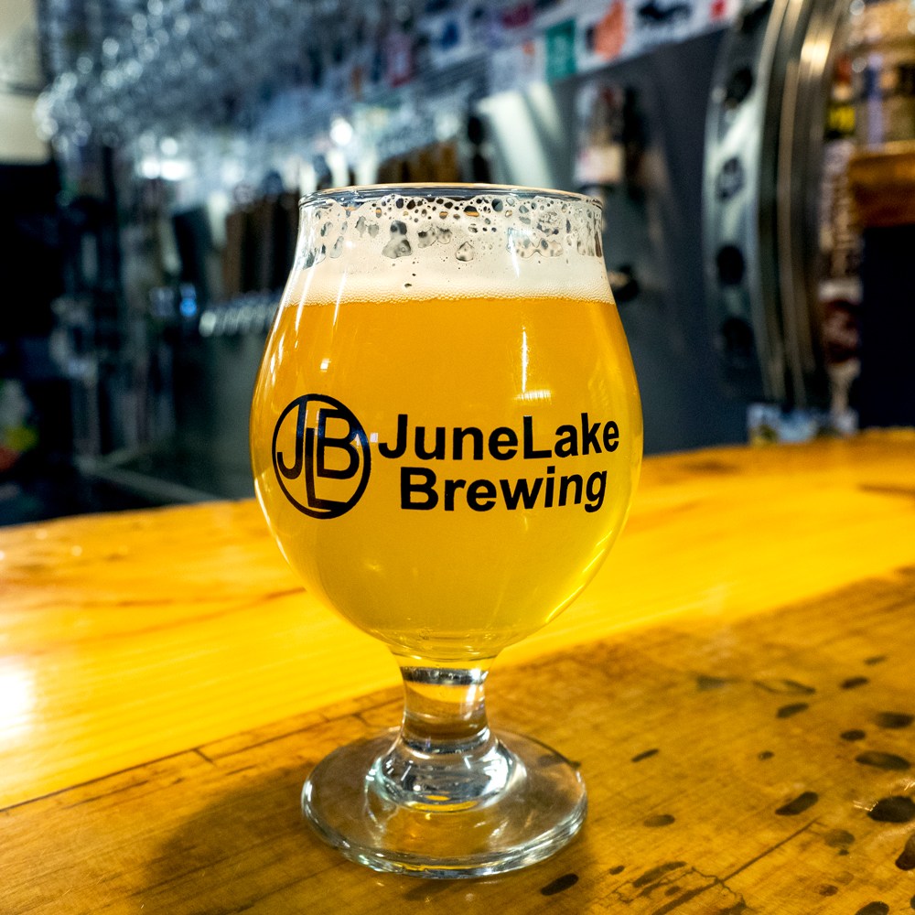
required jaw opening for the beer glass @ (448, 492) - 82 mm
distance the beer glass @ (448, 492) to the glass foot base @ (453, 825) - 72 mm
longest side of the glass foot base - 60 mm
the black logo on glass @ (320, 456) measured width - 27 mm
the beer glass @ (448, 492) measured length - 151 mm
